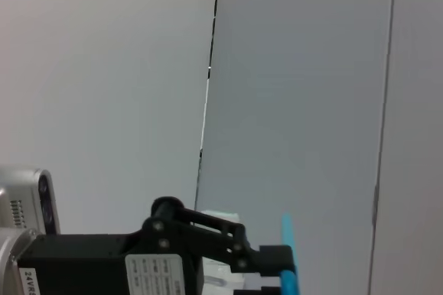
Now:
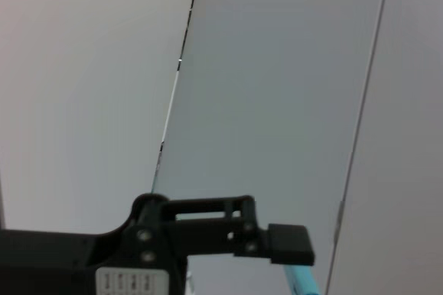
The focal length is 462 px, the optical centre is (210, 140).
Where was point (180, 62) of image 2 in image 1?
[209, 69]
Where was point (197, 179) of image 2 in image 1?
[237, 180]
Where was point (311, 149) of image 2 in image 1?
[342, 139]
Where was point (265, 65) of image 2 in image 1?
[289, 64]
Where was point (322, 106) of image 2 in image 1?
[348, 97]
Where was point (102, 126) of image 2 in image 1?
[143, 139]
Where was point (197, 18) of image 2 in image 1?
[221, 27]
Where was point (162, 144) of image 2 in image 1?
[201, 151]
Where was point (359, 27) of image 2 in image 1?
[375, 18]
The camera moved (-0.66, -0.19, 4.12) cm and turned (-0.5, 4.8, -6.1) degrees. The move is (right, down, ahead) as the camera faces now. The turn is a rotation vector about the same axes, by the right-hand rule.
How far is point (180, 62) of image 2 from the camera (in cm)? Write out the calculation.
Match in image 1: (209, 69)
Lens distortion: small
Without the rotation = (209, 69) rotated by (0.5, -4.8, 6.1) degrees = (178, 63)
Disparity in x = 178 − 180 = -2 px, too small to triangulate
Depth by eye ≈ 85.9 cm
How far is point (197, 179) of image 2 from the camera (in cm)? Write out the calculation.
Match in image 1: (237, 180)
Lens distortion: small
Without the rotation = (237, 180) rotated by (0.5, -4.8, 6.1) degrees = (194, 176)
Disparity in x = 194 − 197 = -3 px, too small to triangulate
Depth by eye ≈ 75.5 cm
